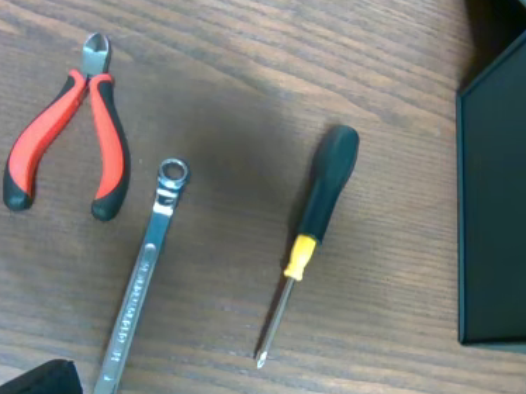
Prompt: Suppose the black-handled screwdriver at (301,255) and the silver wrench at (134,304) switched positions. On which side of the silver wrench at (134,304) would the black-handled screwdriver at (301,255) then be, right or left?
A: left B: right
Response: A: left

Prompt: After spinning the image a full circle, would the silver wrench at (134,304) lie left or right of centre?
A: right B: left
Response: B: left

